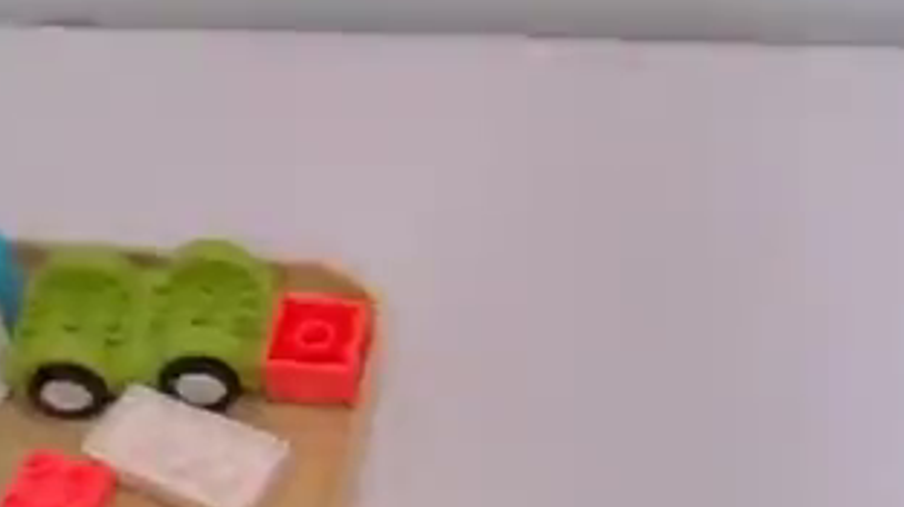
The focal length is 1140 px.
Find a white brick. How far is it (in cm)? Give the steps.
Location: (186, 456)
Opposite edges: (166, 502), (199, 412)
Size in the image = sqrt((199 - 166)^2 + (502 - 412)^2) = 96 px
Real size: about 3.3 cm
Distance = focal length * real size / size in the image = 1140 * 3.3 / 96 = 39.2 cm
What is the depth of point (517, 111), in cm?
50.4
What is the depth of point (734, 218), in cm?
44.3
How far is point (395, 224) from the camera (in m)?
0.464
